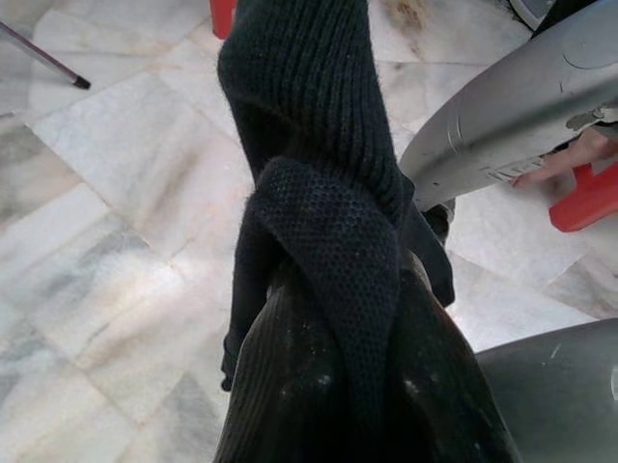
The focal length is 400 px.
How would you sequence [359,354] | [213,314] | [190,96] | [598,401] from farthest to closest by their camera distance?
[190,96] → [213,314] → [598,401] → [359,354]

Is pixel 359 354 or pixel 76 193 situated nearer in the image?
pixel 359 354

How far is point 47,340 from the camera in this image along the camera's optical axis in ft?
2.638

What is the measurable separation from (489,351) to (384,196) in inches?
10.36

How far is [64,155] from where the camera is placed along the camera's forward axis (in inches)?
37.19

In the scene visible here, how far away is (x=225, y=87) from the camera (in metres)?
0.071

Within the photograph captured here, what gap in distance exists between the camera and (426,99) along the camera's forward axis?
42.29 inches

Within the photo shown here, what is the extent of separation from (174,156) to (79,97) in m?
0.316

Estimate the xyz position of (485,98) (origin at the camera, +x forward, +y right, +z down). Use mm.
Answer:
(336, 150, -115)

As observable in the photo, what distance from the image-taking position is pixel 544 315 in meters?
0.866

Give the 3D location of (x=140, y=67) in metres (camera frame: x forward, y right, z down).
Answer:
(1.034, -0.464, -0.441)

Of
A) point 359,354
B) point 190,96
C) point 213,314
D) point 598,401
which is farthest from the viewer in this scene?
point 190,96

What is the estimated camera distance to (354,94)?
0.061 metres

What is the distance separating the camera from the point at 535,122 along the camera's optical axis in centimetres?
30.9

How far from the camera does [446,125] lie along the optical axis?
1.212 ft

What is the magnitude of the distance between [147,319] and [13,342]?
277 millimetres

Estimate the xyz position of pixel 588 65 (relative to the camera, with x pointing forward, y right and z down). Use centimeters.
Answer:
(27.2, 19.5, -11.8)

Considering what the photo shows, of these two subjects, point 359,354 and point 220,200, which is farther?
point 220,200

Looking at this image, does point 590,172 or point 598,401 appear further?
point 590,172

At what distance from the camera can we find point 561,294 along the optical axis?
0.885 meters

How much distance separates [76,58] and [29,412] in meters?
0.875

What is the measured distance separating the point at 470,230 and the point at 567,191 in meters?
0.281

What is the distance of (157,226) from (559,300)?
93.7 cm
